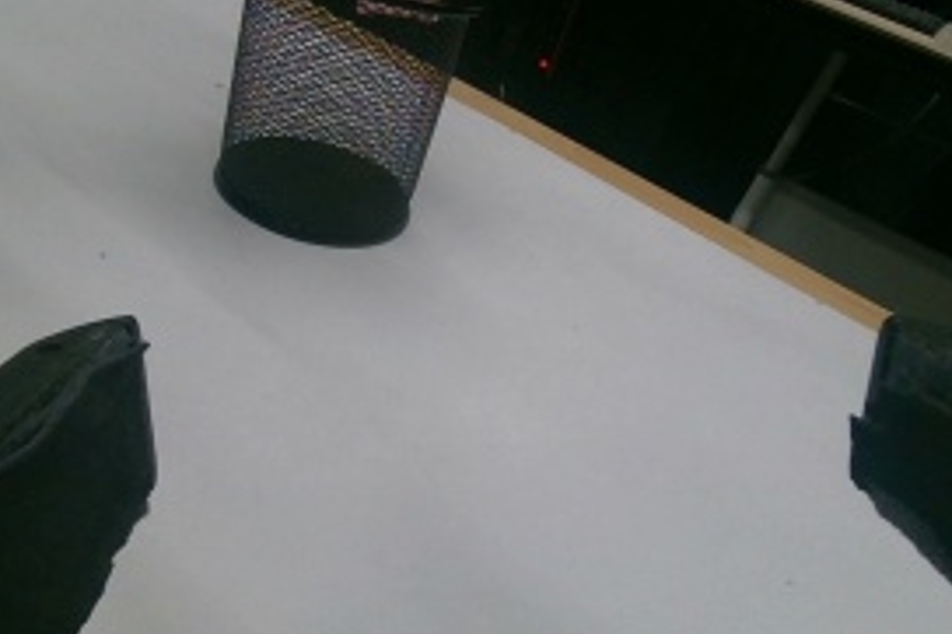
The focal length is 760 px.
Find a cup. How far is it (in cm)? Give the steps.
Pixel: (344, 54)
Opposite edges: (237, 58), (434, 121)
Span in the image = sqrt((434 - 237)^2 + (121 - 58)^2) = 207 px
Real span ≈ 7.5 cm
Distance = focal length * real span / span in the image = 760 * 7.5 / 207 = 27.5 cm
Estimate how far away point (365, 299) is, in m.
0.273
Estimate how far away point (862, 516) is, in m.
0.256
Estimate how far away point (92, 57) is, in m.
0.370
